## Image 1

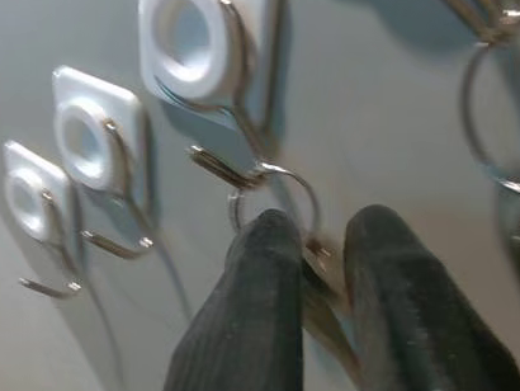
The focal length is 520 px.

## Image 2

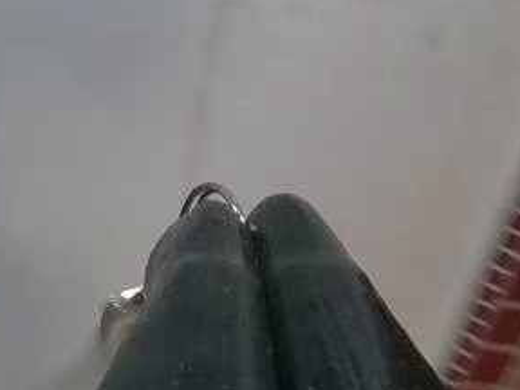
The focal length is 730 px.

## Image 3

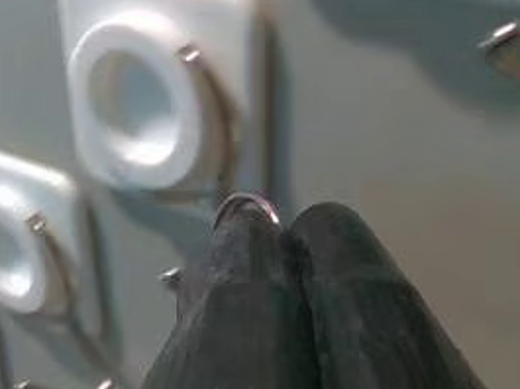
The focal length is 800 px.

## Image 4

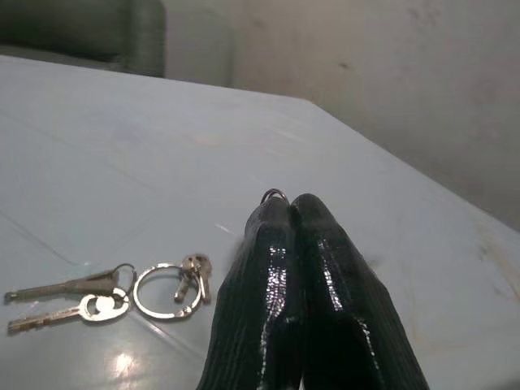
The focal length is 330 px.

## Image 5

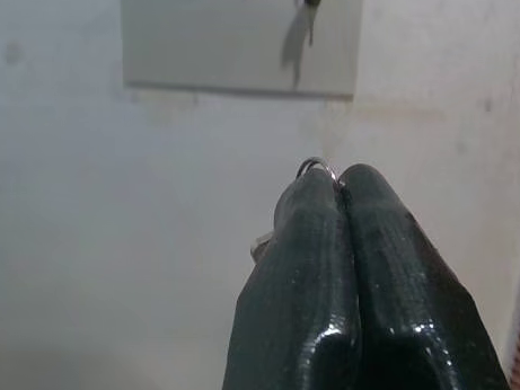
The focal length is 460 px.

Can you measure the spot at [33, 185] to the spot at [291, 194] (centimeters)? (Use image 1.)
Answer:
12.1
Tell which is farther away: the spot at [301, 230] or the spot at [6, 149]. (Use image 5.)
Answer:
spot at [6, 149]
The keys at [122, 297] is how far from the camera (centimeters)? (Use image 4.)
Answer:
18.5
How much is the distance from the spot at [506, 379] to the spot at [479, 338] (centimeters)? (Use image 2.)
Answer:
6.4
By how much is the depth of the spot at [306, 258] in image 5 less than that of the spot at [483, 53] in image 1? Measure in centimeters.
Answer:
2.4
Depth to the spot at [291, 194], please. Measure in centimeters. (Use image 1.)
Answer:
12.8
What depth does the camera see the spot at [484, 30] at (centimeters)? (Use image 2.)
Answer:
61.0
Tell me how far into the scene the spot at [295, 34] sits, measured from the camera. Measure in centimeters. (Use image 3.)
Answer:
11.5
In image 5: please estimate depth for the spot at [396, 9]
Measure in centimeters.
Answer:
52.5
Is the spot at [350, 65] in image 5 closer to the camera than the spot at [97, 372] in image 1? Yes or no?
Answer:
No.
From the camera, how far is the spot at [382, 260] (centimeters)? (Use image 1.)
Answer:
7.7
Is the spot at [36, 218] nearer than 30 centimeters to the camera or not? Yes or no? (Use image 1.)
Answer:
Yes.
